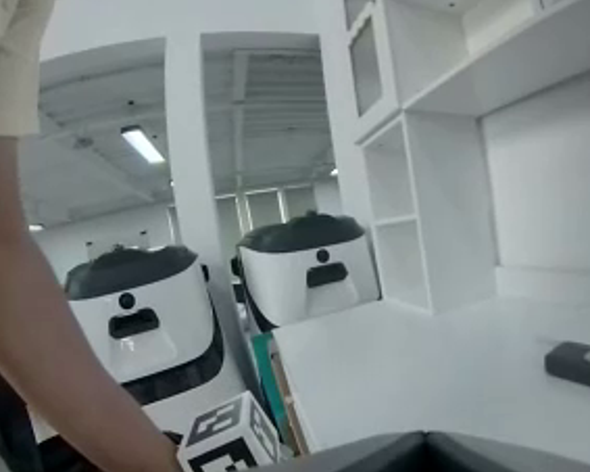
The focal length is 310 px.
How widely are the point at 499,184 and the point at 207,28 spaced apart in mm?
2156

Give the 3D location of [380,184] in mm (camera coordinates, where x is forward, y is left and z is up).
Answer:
(985, -264, 169)

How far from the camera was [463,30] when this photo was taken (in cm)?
74.7

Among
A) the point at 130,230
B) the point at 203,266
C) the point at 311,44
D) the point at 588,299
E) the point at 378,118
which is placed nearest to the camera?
the point at 588,299

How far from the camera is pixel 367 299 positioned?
1.330 meters

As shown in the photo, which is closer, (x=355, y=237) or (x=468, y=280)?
(x=468, y=280)

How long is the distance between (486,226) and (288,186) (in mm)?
4752

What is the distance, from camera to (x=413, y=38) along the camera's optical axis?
28.32 inches

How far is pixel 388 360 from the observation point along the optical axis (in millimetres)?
536

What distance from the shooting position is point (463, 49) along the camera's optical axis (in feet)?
2.448

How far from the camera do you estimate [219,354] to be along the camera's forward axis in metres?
1.257

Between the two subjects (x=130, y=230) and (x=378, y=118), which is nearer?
(x=378, y=118)

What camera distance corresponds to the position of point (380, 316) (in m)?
0.825

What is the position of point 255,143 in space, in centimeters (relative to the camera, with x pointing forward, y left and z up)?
(474.9, 60.4, 133.2)

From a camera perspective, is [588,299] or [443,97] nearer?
[588,299]

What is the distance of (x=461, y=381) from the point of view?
38.4cm

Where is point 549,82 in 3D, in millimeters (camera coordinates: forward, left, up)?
(493, -505, 358)

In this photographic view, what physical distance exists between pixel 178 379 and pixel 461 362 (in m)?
1.027

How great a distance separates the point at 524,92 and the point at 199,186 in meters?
1.803

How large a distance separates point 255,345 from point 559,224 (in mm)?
1029

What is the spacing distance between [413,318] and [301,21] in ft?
7.400

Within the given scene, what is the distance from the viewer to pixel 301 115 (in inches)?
159.01

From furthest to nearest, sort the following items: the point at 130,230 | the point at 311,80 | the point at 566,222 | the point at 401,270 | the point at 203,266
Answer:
the point at 130,230
the point at 311,80
the point at 203,266
the point at 401,270
the point at 566,222
